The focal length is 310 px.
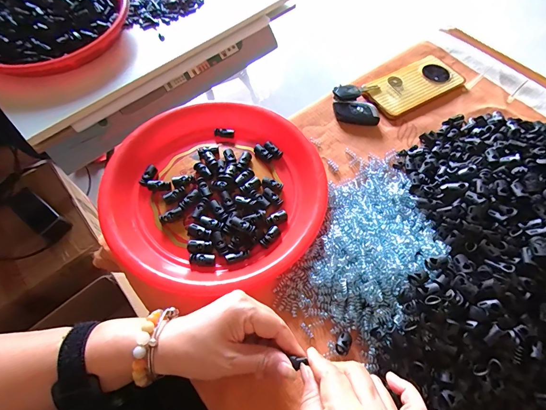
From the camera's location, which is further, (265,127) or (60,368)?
(265,127)

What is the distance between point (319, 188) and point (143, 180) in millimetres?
213

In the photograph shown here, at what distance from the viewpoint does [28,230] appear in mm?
647

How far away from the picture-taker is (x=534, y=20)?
61.97 inches

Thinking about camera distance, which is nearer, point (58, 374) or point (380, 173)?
point (58, 374)

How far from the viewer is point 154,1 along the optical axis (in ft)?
1.821

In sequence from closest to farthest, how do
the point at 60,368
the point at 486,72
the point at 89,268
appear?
the point at 60,368
the point at 486,72
the point at 89,268

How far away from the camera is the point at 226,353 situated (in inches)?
9.76

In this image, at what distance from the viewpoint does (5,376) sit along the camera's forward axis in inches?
9.36

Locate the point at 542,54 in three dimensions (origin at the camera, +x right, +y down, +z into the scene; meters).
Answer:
(1.235, -0.689, 1.423)

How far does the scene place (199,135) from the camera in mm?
422

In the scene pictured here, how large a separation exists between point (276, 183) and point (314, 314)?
15.9 centimetres

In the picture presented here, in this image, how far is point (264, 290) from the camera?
0.320 m

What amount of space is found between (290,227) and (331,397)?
18.4 centimetres

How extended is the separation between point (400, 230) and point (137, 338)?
10.91 inches

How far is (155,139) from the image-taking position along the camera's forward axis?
409mm

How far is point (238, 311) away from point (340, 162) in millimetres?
247

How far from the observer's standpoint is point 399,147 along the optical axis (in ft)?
1.429

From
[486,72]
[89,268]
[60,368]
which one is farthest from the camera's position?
[89,268]

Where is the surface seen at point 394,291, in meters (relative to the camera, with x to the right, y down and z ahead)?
(0.120, 0.085, 0.306)

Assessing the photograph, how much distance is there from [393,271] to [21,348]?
33.4cm

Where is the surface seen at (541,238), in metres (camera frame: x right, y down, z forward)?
(0.264, 0.033, 0.306)

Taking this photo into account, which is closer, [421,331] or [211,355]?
[211,355]
